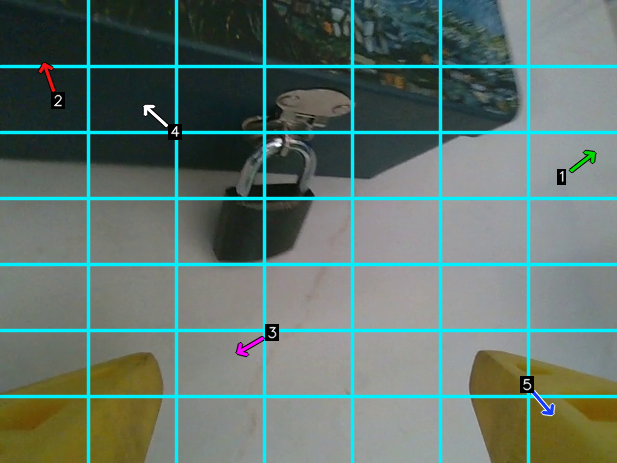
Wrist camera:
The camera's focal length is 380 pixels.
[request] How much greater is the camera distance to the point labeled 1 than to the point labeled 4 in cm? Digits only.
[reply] 27
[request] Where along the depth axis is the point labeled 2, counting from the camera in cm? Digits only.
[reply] 7
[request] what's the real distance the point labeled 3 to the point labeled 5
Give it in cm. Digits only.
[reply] 10
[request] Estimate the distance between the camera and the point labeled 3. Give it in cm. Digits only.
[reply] 14
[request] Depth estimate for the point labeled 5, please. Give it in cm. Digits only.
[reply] 6
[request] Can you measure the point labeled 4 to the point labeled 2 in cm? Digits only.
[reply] 2
